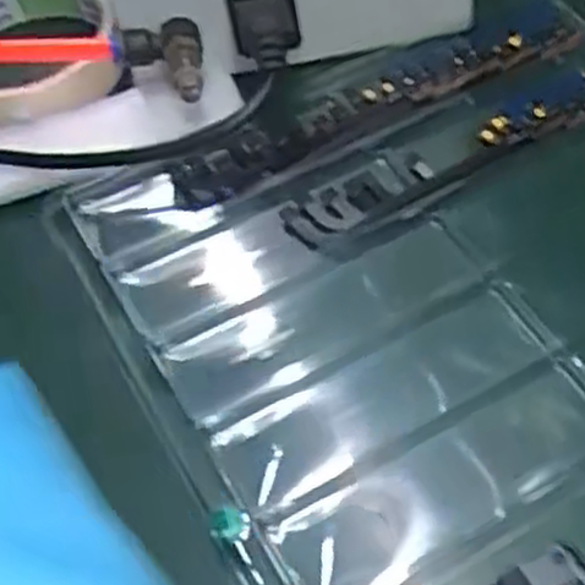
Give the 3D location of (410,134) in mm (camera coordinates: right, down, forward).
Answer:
(51, -67, 390)

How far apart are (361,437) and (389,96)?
6.63 inches

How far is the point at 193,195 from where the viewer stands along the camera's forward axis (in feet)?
1.28

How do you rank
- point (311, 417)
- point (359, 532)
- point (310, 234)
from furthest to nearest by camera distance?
point (310, 234), point (311, 417), point (359, 532)

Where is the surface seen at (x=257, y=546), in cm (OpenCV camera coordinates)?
(-1.1, 8.1, 28.6)

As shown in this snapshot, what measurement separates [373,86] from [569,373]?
0.557 feet

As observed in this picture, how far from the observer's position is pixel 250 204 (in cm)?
37.9

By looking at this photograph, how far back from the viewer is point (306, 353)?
334 millimetres

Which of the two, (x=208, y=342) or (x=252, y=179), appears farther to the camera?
(x=252, y=179)

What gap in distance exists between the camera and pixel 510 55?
0.42 meters

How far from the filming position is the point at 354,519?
0.29m

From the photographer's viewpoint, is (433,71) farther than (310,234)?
Yes

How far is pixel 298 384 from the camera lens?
12.88 inches

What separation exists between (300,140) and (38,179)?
0.358 feet

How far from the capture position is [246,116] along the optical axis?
0.39 m

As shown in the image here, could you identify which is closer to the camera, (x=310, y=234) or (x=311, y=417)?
(x=311, y=417)

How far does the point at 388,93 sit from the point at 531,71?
0.213 feet

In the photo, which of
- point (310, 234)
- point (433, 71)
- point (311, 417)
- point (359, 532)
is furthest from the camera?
point (433, 71)

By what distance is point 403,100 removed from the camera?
0.40 meters

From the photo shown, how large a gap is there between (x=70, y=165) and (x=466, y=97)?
6.67 inches

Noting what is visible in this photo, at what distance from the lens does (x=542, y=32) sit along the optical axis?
0.43m

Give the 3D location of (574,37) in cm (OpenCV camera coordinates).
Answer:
(13.2, -11.9, 42.2)

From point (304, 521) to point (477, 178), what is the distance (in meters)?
0.16
